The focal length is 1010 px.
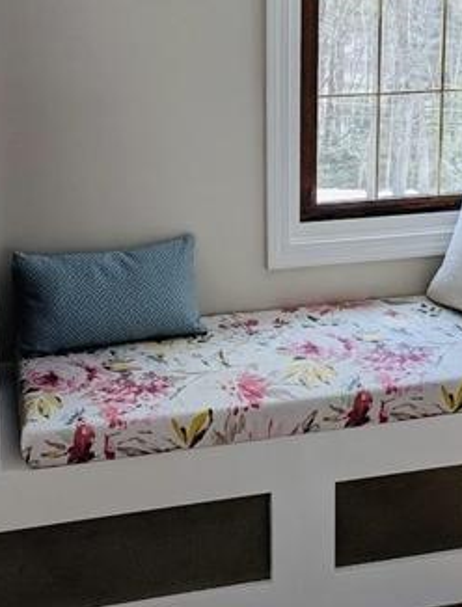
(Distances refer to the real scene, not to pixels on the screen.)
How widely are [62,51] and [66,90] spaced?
3.8 inches

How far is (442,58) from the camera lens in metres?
2.76

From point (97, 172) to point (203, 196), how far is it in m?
0.29

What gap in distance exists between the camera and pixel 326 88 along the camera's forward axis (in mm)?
2709

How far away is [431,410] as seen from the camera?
2.34 m

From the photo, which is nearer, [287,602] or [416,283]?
[287,602]

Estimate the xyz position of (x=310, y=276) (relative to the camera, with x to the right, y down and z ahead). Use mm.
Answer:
(219, -77, 2815)

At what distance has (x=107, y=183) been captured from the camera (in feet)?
8.46

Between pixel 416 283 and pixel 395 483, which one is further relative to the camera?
pixel 416 283

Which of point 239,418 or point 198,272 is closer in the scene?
point 239,418

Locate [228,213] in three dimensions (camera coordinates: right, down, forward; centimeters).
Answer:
(-1, -24, 269)

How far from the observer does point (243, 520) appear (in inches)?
91.4

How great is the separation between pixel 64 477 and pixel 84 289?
492 mm

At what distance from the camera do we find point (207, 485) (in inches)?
88.7

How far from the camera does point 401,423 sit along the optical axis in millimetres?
2331

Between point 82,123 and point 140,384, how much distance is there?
68 cm

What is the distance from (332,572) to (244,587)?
20 cm

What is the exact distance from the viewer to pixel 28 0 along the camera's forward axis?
2379mm

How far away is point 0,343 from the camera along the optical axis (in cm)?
262

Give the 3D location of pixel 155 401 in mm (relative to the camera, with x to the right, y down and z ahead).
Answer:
(-162, 205, 2238)

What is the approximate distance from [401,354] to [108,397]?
0.71 metres
